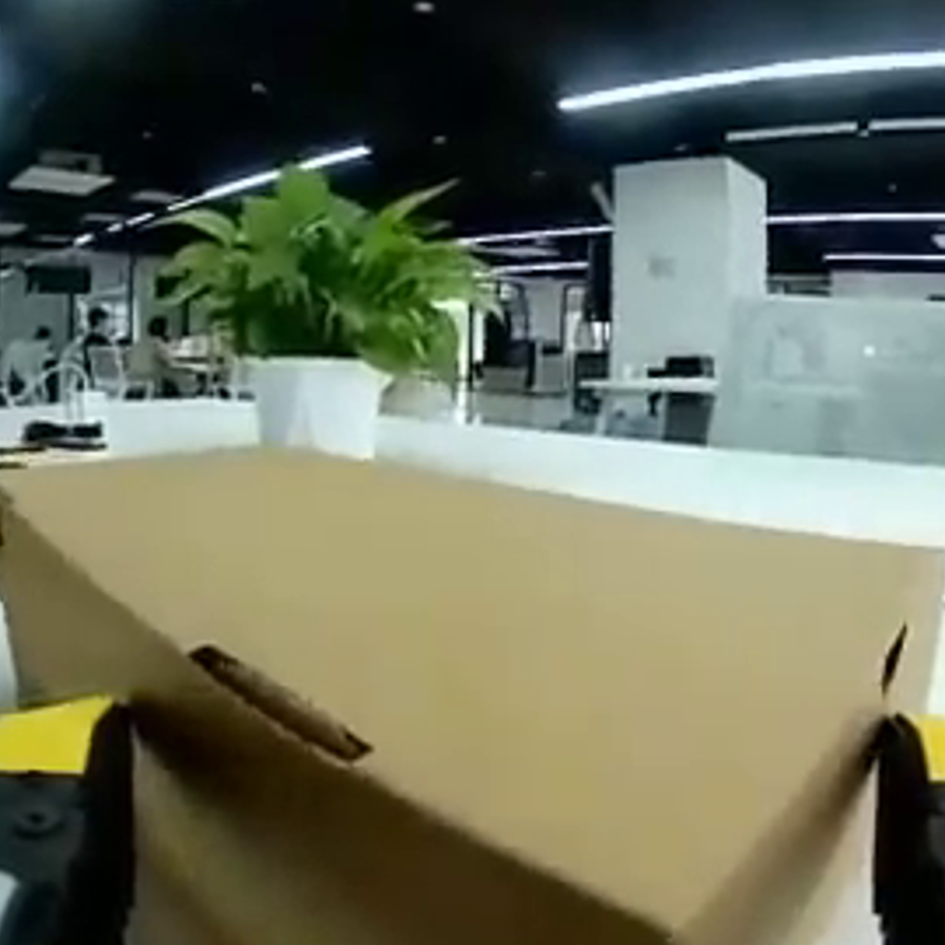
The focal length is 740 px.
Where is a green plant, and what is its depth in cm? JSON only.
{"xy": [330, 274], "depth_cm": 75.1}
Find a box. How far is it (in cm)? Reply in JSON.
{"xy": [502, 761], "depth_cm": 8.4}
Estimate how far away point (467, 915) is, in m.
0.07
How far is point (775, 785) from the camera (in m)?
0.08
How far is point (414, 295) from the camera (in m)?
0.79
